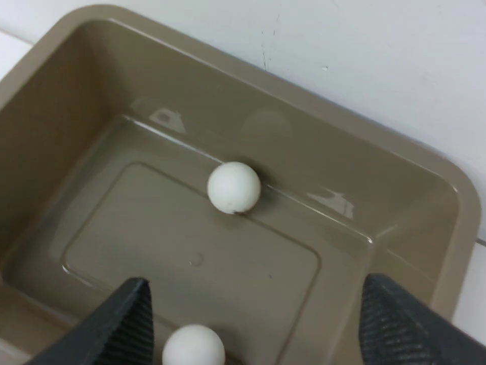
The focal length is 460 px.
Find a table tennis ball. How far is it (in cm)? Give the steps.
Location: (234, 180)
Edges: (207, 187), (260, 187)
Size in pixels = 260 − 207 = 53 px
True size ≈ 4.0 cm
Depth = focal length × true size ÷ size in pixels = 460 × 4.0 ÷ 53 = 34.7 cm
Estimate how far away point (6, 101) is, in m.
0.282
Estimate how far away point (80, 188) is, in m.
0.363
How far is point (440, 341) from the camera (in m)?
0.082
